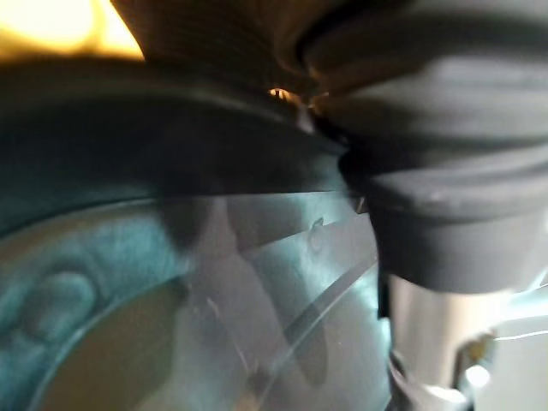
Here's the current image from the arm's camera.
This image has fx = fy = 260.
Query: Which of the surface at (452, 366) and the surface at (545, 19) is the camera farther from?
Result: The surface at (452, 366)
Query: What's the camera depth reading for the surface at (176, 223)? Measure in cm.
Result: About 8.7 centimeters
Query: the depth at the surface at (164, 384)? Measure in cm.
Result: About 8.8 centimeters
Query: please estimate depth for the surface at (157, 306)
Measure in cm.
Result: About 8.8 centimeters
Query: depth of the surface at (175, 183)
Measure in cm.
Result: About 7.1 centimeters
Query: distance from camera to the surface at (470, 241)? Measure in cm.
Result: About 6.5 centimeters
